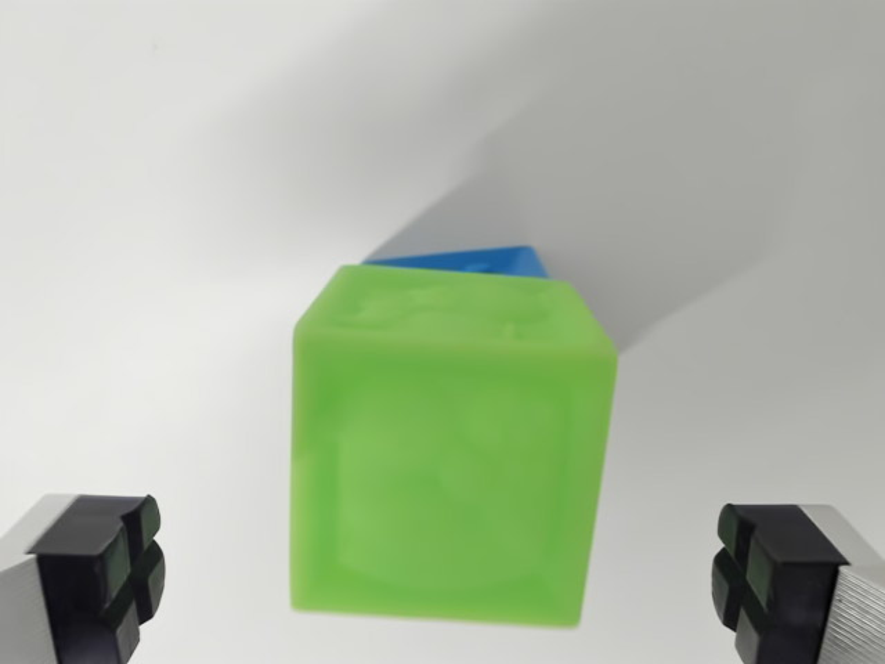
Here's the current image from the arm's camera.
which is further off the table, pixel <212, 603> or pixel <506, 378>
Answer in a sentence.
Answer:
Pixel <506, 378> is higher.
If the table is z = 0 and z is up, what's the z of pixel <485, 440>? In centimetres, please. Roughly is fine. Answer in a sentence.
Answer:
It's 10 centimetres up.
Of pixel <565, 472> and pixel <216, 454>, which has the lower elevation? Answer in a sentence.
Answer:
Pixel <216, 454> is lower.
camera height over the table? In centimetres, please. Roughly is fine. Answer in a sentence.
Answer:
It's 21 centimetres up.
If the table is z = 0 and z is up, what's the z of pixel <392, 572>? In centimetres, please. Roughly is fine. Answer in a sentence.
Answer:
Its height is 10 centimetres.
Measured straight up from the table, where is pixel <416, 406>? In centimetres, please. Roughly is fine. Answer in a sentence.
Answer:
It's 10 centimetres up.
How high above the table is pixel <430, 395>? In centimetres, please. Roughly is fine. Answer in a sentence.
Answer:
Its height is 10 centimetres.
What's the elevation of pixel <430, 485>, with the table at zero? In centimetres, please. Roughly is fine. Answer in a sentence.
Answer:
Its height is 10 centimetres.
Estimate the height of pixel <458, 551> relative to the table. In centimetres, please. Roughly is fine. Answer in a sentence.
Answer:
It's 10 centimetres up.
